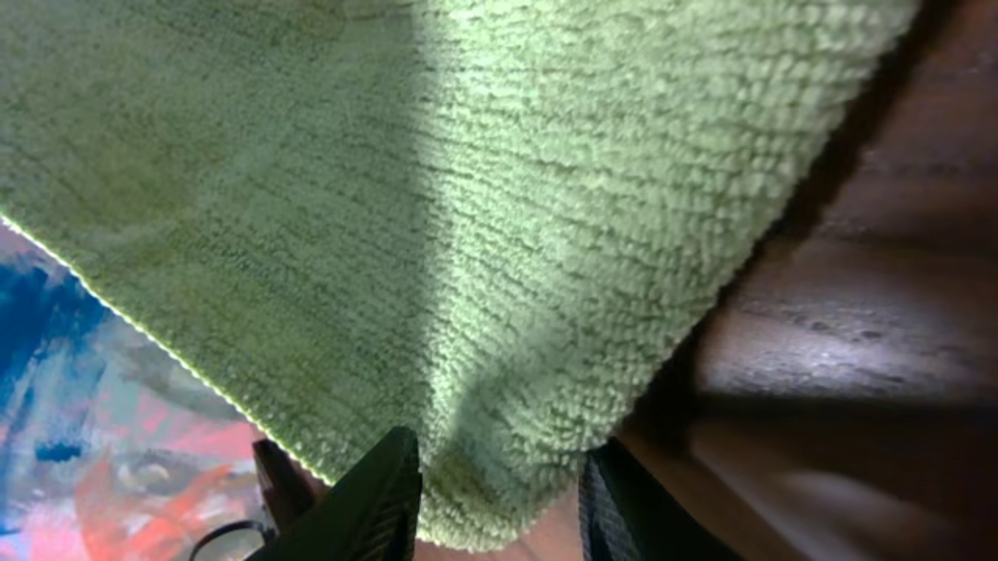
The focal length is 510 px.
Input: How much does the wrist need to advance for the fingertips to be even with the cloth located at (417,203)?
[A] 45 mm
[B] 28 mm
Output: [B] 28 mm
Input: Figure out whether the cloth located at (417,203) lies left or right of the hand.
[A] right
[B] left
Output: [B] left
